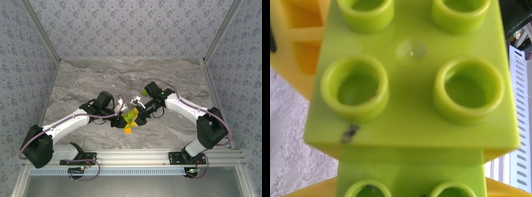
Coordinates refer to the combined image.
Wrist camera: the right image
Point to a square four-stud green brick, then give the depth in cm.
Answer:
(411,62), 4.1 cm

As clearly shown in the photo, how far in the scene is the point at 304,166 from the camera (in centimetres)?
20.3

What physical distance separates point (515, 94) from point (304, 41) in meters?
0.366

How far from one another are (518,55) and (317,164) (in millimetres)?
368

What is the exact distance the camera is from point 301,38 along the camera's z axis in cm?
6.1

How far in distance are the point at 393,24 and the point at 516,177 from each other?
0.323 m

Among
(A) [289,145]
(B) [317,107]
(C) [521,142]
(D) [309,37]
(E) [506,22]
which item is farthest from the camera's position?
(E) [506,22]

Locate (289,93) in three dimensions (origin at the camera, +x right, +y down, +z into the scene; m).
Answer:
(-0.101, -0.005, 0.217)

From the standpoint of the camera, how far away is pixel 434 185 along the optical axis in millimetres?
45

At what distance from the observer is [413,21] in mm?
44

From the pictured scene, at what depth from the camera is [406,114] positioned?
0.124 ft

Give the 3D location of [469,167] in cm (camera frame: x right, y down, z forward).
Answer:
(1.3, 1.3, 4.7)

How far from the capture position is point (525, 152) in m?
0.329

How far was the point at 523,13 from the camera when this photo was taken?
336 millimetres

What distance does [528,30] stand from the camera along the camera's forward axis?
45.1 cm

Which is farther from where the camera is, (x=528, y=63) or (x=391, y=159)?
(x=528, y=63)

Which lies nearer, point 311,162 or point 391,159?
point 391,159

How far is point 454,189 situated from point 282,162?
0.188 m
